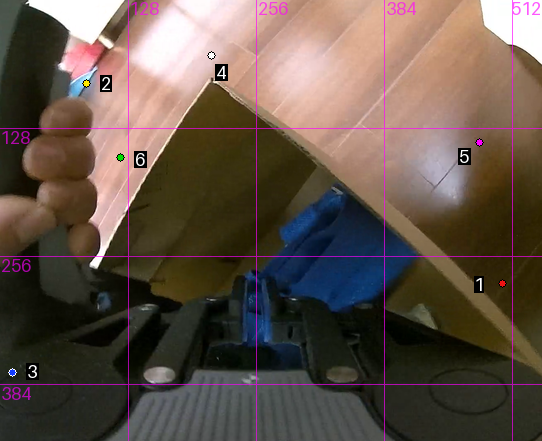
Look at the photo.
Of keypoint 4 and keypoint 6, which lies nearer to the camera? keypoint 4
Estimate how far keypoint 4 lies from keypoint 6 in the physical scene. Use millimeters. 442
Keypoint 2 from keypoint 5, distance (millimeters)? 1947
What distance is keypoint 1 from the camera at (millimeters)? 288
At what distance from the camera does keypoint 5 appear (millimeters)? 327
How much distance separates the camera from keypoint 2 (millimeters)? 1497
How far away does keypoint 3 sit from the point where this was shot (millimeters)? 47
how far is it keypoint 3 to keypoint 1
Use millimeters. 416
